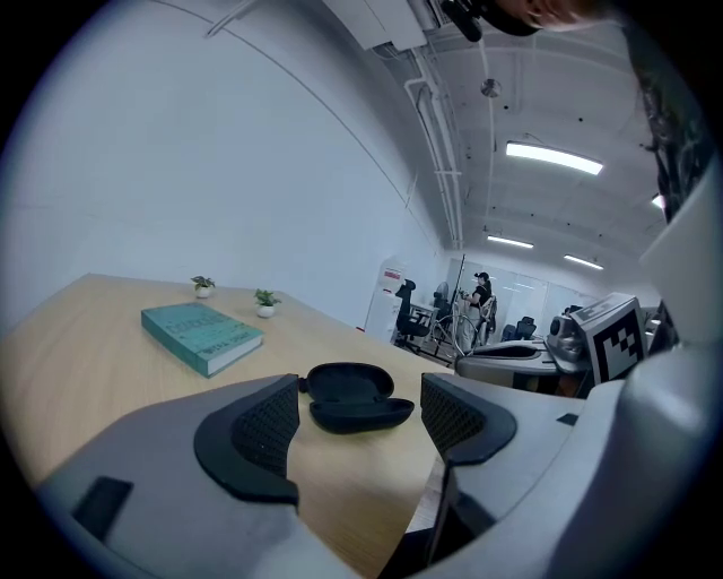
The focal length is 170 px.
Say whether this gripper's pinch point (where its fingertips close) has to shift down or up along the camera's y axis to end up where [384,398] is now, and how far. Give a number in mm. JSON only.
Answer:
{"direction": "down", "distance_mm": 139}

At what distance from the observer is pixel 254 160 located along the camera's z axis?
0.722m

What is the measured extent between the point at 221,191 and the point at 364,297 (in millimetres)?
1686

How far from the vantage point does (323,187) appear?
45.93 inches

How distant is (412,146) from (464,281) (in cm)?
423.7

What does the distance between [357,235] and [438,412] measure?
5.550 ft

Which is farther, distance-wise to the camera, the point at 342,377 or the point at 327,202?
the point at 327,202

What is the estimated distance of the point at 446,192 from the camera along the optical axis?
2638mm

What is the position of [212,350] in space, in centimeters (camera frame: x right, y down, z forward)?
(-25.8, 10.5, 23.2)

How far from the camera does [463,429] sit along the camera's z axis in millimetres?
49

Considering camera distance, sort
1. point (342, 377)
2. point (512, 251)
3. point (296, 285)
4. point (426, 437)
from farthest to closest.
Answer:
point (512, 251) > point (296, 285) > point (342, 377) > point (426, 437)

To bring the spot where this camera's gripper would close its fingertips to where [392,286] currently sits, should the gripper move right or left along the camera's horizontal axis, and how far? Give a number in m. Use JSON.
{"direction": "right", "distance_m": 0.392}

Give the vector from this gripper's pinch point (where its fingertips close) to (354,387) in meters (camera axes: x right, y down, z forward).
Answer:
(-0.022, 0.131, 0.186)

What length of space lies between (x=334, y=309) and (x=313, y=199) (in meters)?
0.995

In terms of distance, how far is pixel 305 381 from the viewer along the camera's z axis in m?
0.273

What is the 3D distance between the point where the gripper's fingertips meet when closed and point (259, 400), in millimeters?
74

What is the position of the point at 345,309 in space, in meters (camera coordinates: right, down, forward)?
(-0.172, 0.205, 1.783)

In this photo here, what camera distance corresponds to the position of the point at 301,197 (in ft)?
3.419

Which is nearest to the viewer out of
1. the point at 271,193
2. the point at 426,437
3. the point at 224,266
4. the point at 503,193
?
the point at 426,437

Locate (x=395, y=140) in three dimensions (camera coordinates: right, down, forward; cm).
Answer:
(44.7, -193.5, 177.2)

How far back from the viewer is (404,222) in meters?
2.478

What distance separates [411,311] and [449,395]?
330.1 centimetres

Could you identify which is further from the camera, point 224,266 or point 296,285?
point 296,285

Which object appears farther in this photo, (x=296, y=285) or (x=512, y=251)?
(x=512, y=251)

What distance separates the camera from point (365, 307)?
2.119 m

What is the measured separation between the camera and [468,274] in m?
4.918

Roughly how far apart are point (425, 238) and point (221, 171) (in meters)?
3.576
